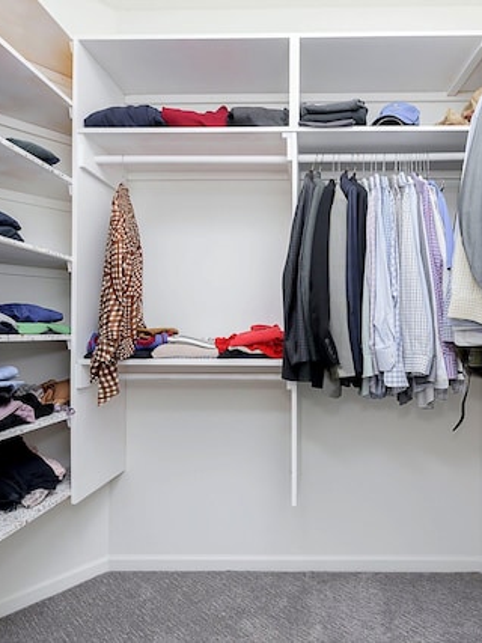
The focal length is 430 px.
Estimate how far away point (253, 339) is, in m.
1.758
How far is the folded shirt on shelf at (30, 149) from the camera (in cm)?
157.8
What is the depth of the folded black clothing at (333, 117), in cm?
169.3
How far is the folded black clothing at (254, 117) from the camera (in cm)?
173.4
